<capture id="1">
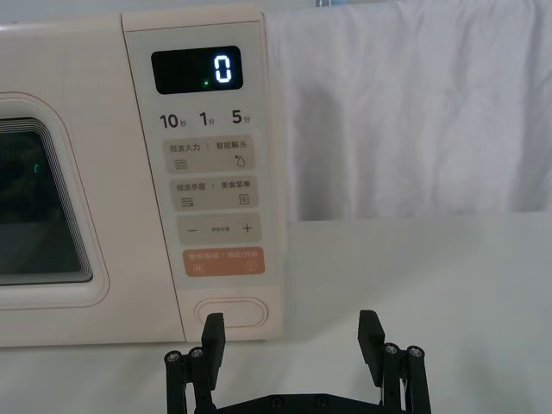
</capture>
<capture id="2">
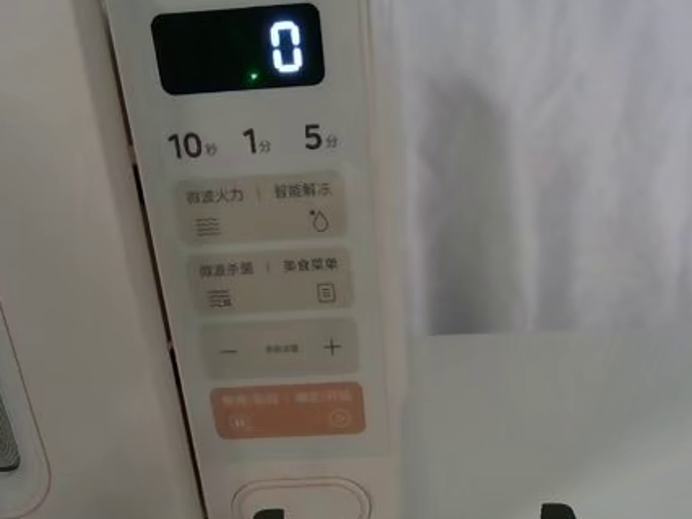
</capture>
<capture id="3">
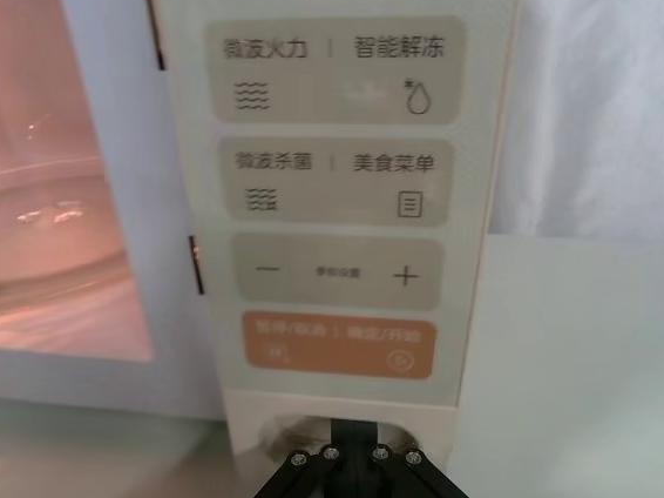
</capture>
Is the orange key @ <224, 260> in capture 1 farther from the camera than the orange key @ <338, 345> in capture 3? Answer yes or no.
Yes.
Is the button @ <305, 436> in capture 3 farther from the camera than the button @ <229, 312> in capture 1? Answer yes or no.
No.
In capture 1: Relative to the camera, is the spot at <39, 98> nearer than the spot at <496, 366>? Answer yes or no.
Yes.
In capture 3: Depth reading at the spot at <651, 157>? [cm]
43 centimetres.
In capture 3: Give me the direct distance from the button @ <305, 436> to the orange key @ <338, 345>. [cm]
5 centimetres.
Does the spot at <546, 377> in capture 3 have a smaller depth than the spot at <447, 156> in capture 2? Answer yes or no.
Yes.
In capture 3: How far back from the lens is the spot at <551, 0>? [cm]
39 centimetres.
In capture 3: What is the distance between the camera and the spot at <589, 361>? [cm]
26 centimetres.
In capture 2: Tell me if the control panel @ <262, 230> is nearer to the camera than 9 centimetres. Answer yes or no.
No.
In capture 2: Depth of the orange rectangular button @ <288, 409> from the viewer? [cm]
25 centimetres.
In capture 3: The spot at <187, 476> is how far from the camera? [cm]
20 centimetres.
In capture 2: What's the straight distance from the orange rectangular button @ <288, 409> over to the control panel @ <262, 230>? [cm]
7 centimetres.
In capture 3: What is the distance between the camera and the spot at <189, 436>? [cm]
22 centimetres.
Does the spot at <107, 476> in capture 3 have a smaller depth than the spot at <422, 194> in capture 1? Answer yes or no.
Yes.
